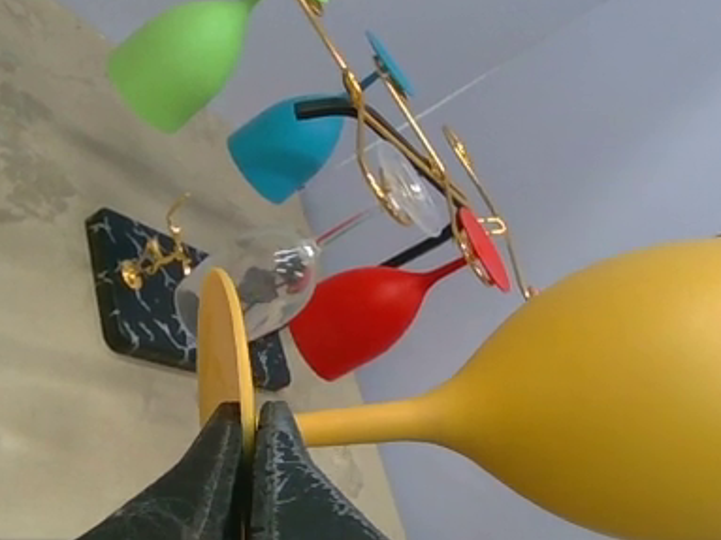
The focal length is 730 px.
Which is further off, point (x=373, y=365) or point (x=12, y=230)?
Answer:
Point (x=373, y=365)
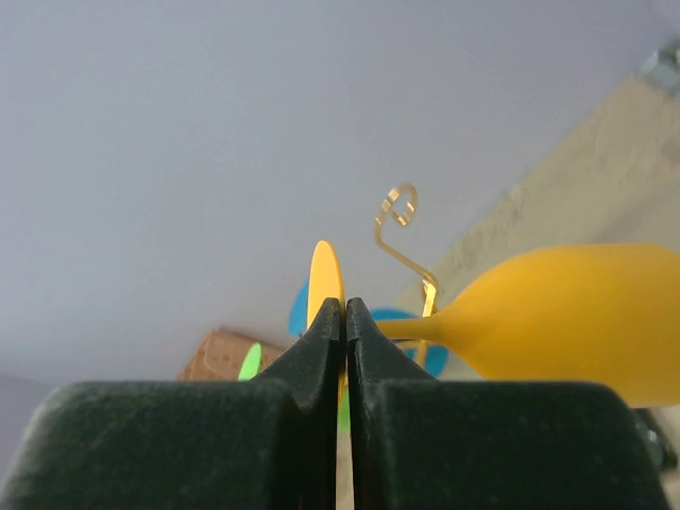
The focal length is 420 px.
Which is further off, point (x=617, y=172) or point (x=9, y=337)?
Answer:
Point (x=9, y=337)
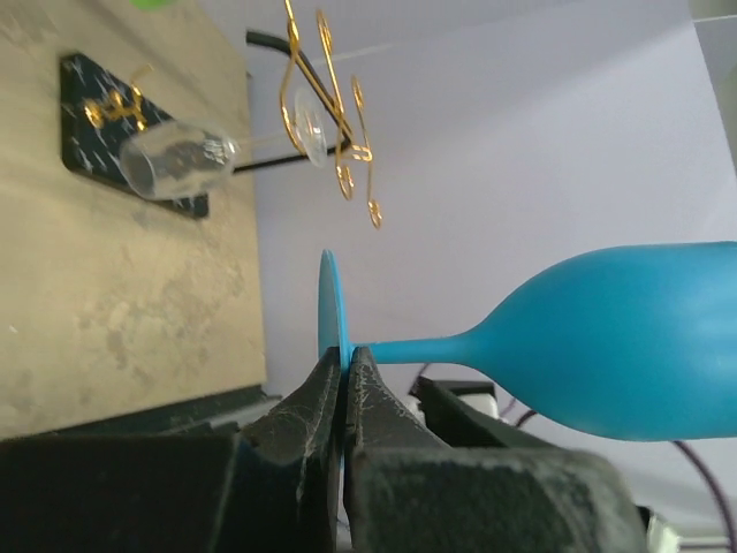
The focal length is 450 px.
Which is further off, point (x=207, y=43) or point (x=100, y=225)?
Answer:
Point (x=207, y=43)
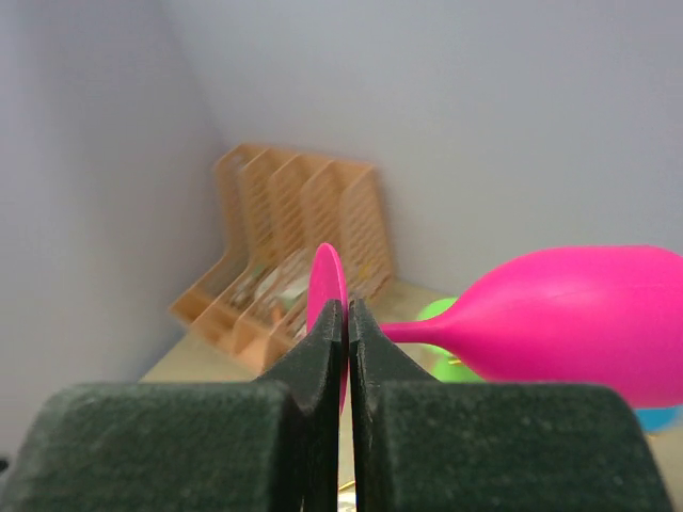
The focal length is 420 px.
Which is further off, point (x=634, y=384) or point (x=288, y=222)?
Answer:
Point (x=288, y=222)
